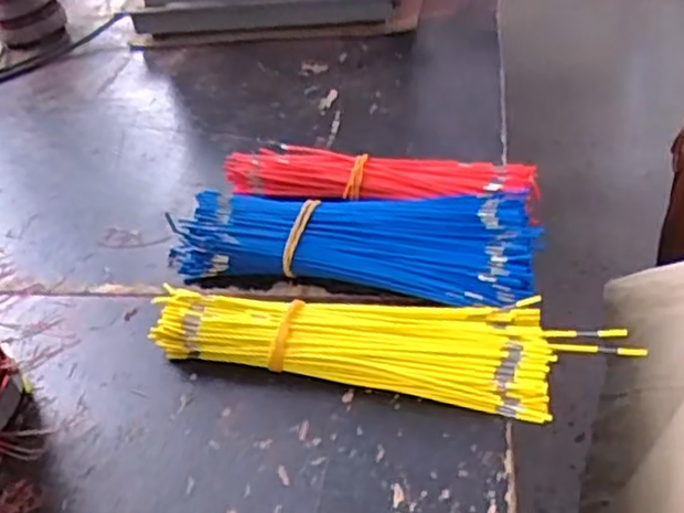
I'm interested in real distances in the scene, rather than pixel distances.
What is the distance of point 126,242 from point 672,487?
1.342 feet

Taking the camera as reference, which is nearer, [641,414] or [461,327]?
[461,327]

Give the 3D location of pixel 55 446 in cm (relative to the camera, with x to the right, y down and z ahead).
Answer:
(-16.3, 10.7, 44.5)

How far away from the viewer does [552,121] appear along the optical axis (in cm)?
154.3

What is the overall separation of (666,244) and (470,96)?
42.6 centimetres

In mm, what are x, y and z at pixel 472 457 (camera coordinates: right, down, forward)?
(67, 102, 396)

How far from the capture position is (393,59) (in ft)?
2.590

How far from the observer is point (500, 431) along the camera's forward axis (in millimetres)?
408

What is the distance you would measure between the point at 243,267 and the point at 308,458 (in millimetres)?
157

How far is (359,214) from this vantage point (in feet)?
1.716

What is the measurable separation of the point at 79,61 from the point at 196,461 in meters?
0.650

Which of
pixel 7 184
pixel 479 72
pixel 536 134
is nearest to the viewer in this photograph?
pixel 7 184

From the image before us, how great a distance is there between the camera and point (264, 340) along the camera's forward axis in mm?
456

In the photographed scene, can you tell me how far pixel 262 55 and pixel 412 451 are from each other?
21.33 inches

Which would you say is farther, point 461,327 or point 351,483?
point 461,327

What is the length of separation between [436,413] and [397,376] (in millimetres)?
29

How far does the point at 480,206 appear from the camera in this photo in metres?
0.512

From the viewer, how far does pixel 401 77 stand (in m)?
0.747

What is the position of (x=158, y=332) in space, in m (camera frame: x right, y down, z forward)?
(-0.113, 0.046, 0.475)

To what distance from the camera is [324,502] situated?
39.0 cm

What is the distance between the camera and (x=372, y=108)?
0.709m

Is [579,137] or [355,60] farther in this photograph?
[579,137]

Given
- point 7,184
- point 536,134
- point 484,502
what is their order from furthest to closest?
point 536,134 > point 7,184 > point 484,502
